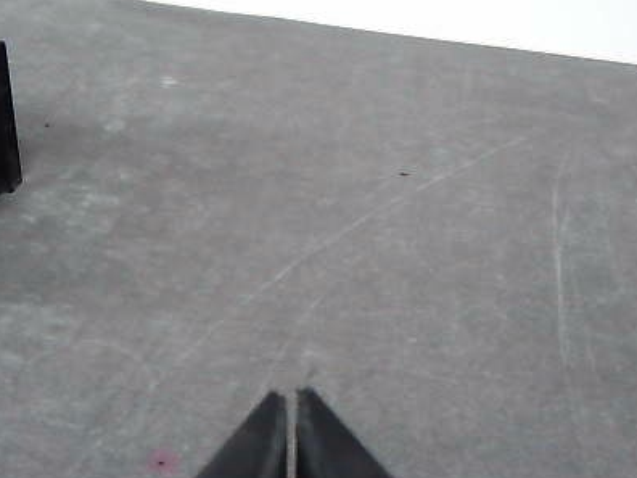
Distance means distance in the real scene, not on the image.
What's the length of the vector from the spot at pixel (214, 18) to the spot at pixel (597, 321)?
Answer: about 0.466m
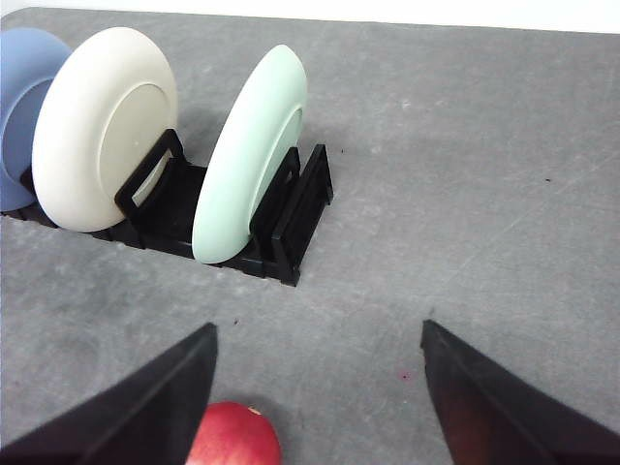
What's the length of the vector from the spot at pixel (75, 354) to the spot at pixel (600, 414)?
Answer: about 0.443m
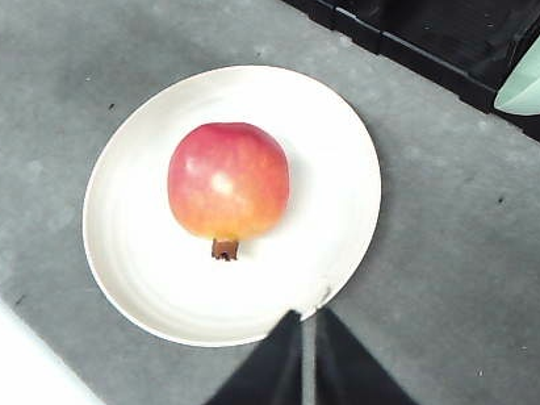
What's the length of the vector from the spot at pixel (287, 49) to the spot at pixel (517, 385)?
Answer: about 0.292m
